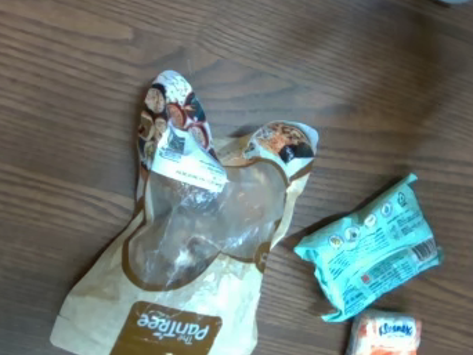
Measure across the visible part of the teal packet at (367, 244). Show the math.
Physical span ~ 6.9 cm
Opposite edges: (349, 214), (393, 287)
Span in pixels = sqrt((393 - 349)**2 + (287 - 214)**2) = 85 px
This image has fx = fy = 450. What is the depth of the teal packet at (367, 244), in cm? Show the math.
Depth = focal length * physical span / span in pixels = 450 * 6.9 / 85 = 36.5 cm
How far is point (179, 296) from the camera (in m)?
0.32
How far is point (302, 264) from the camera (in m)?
0.37
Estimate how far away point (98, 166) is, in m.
0.34
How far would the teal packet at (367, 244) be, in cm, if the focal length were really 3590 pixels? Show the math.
Depth = focal length * physical span / span in pixels = 3590 * 6.9 / 85 = 291.4 cm
